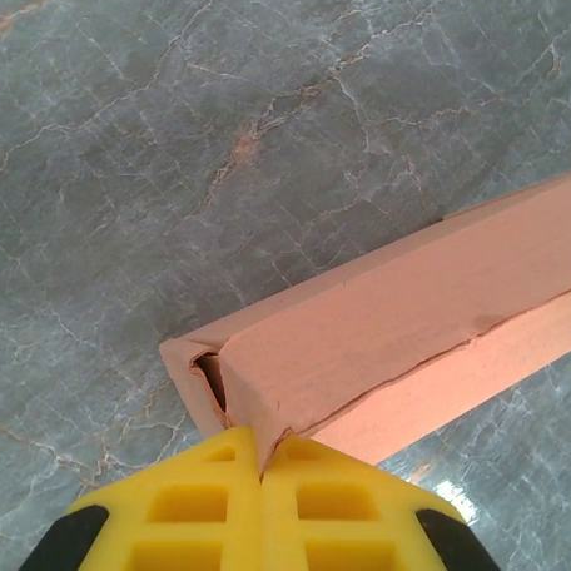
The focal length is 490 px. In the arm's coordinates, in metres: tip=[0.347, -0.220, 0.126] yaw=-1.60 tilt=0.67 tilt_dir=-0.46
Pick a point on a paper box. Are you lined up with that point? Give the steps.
Paper box: at (365, 357)
Where the gripper would land if lowered straight down: (177, 397)
Offset right in the picture ≈ 0.018 m
Offset up in the picture ≈ 0.018 m
Picture right, in the arm's axes = (cos(yaw), sin(yaw)) = (cos(-1.60), sin(-1.60)) = (-0.029, -1.000)
Picture up, in the arm's axes = (-sin(yaw), cos(yaw)) = (1.000, -0.029)
Move = offset right × picture right + offset up × picture up = 0.018 × (-0.029, -1.000) + 0.018 × (1.000, -0.029) = (0.017, -0.019) m
Target = tip + move = (0.347, -0.220) + (0.017, -0.019) = (0.364, -0.239) m
Distance to move = √(0.017² + (-0.019)²) = 0.025 m
Lined up (within 0.02 m)? 0.025 ≥ 0.02, so no
